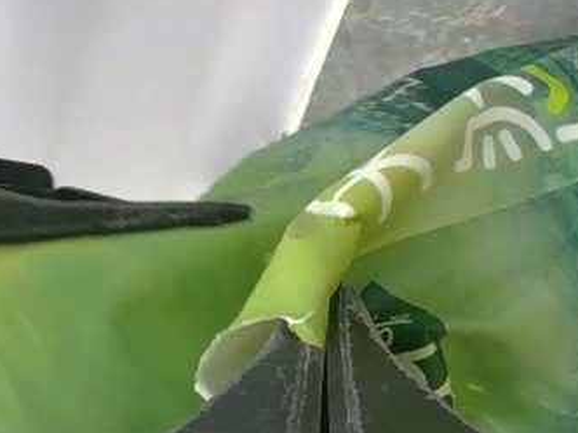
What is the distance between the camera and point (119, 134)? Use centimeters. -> around 56.4 cm
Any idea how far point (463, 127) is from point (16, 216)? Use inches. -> around 3.9 in
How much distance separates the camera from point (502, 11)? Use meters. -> around 0.355 m
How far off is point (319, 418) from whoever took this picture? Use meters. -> around 0.085 m
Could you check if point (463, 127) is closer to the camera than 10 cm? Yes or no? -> no
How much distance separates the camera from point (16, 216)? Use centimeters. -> around 16.8 cm
